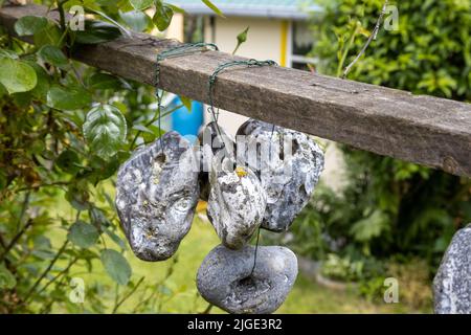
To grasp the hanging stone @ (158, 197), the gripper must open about 68 millimetres.
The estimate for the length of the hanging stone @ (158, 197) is 110 millimetres.
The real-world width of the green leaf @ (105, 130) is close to 38 millimetres.
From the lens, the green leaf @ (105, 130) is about 1035 millimetres away.
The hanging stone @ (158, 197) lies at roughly 973 millimetres from the camera.
